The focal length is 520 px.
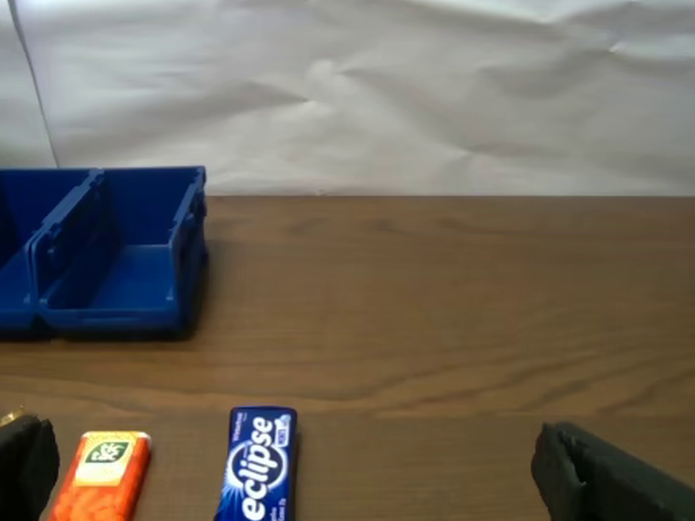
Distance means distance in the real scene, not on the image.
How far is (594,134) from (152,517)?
58.9 centimetres

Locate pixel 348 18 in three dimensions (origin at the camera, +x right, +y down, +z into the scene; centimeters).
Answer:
(0.0, -24.4, 52.4)

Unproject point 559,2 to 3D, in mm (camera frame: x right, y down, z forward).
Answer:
(211, -258, 538)

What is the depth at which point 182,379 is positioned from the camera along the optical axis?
343mm

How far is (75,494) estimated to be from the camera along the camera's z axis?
24.6 centimetres

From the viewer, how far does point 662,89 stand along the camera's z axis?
0.59 meters

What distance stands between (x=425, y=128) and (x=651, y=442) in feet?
1.26

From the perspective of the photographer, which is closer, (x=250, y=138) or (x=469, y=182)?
(x=250, y=138)

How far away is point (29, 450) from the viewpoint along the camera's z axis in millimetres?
84

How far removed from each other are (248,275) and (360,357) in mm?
143

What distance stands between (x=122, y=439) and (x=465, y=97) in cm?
48.2

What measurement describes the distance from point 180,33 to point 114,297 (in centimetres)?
28.0

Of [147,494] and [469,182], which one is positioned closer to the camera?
[147,494]

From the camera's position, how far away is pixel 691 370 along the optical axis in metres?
0.38

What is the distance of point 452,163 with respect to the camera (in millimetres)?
617

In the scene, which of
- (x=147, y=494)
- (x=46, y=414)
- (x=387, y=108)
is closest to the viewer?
(x=147, y=494)

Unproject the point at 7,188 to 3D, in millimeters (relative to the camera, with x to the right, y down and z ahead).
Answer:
(-315, -67, 451)

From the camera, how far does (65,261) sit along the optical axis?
37.0 cm

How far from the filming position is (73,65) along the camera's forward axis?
517 millimetres

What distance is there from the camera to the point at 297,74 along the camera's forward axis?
547 millimetres

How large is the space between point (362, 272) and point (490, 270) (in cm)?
11.8

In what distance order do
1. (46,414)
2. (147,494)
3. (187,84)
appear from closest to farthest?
(147,494)
(46,414)
(187,84)
